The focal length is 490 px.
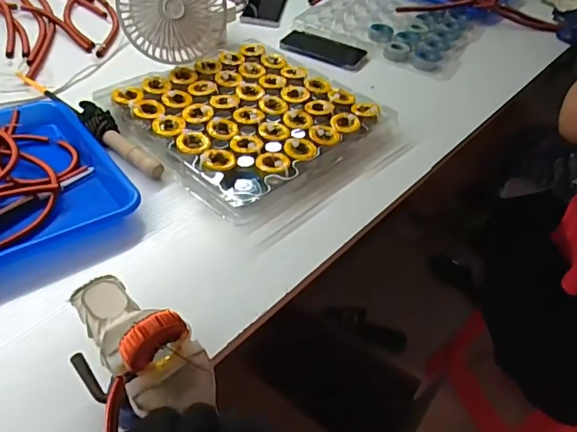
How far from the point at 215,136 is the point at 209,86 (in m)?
0.114

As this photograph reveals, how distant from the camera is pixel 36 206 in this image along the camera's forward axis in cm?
51.0

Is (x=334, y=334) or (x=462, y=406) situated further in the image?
(x=462, y=406)

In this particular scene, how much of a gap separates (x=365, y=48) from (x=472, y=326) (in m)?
0.691

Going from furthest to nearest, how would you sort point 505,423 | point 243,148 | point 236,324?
point 505,423 → point 243,148 → point 236,324

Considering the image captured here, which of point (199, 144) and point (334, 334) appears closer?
point (199, 144)

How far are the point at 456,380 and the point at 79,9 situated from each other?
44.19 inches

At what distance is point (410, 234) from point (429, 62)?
0.763 metres

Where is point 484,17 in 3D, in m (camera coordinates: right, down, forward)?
(0.407, -0.413, 1.023)

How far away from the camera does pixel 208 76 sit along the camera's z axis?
701 mm

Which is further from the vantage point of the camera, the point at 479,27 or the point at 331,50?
the point at 479,27

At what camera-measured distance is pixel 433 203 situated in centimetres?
138.9

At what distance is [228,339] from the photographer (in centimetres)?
43.9

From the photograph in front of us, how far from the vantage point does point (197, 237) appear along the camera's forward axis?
527 mm

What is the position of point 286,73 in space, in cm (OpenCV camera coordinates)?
(-0.4, -21.1, 72.8)

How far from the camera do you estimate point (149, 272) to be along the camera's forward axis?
0.481 metres

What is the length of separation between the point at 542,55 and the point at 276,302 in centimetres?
76.9

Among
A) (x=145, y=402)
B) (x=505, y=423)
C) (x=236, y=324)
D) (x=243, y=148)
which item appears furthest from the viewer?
(x=505, y=423)

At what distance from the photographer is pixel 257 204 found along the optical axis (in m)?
0.568

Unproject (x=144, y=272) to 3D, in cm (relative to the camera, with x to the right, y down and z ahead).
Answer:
(-14.0, 5.5, 48.0)

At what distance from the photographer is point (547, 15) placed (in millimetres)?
1037

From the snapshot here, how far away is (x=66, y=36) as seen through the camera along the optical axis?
82.0 cm

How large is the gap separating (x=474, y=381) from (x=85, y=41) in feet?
3.502
